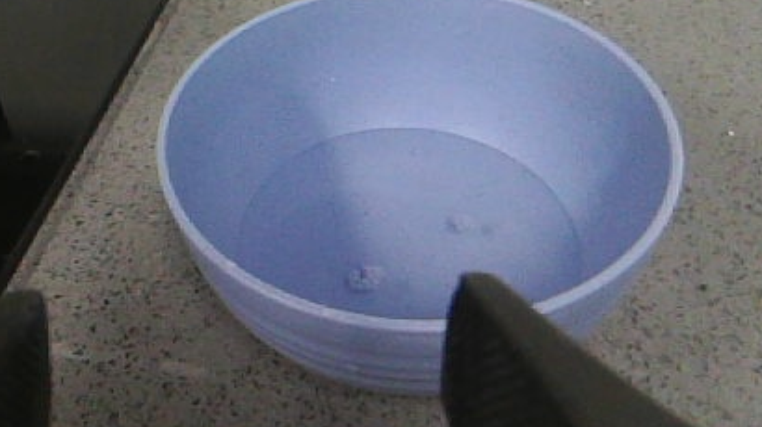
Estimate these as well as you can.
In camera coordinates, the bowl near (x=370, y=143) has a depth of 338 mm.
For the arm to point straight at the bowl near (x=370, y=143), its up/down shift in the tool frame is 62 mm down.
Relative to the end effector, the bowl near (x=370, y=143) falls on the right.
